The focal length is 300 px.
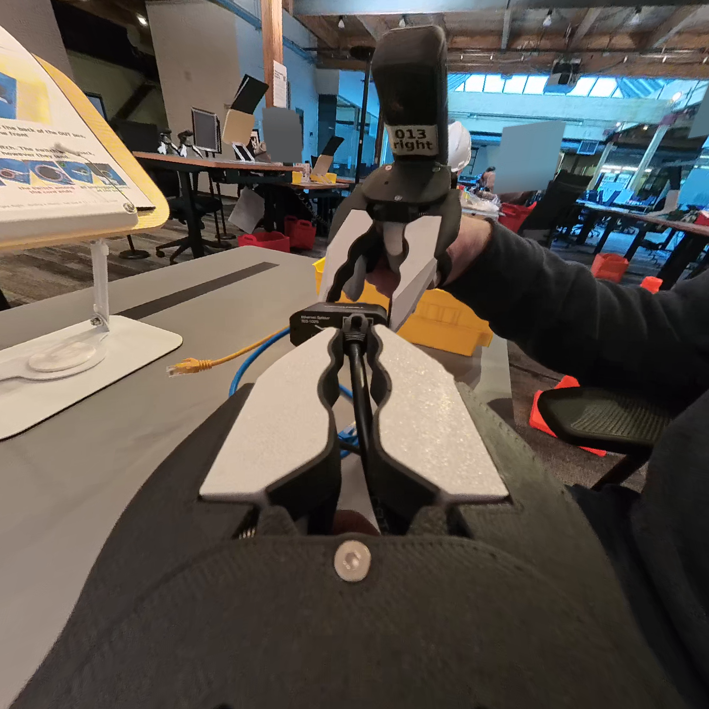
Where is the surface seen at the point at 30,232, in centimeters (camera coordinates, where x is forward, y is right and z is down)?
(27.2, -29.7, -11.2)

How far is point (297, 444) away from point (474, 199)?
2126 millimetres

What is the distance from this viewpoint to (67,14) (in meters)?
4.78

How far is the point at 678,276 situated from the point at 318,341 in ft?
15.49

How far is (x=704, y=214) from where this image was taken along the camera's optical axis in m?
2.90

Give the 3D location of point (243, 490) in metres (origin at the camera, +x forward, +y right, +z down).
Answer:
(0.064, -0.024, 0.029)

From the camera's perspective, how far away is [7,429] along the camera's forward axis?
0.28 m

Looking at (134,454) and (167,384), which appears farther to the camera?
(167,384)

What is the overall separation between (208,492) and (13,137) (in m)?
0.46

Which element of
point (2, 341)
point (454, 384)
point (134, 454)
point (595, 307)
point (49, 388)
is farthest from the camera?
point (2, 341)

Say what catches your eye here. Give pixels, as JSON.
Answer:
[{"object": "black cord", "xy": [358, 383]}]

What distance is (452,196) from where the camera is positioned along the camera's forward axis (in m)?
0.23

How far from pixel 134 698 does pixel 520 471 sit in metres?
0.07

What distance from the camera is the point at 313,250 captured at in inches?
143.73

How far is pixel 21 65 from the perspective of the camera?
1.093 feet

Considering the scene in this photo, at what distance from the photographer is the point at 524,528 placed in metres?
0.06

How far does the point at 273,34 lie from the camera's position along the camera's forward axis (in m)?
3.49

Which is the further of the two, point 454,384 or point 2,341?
point 2,341
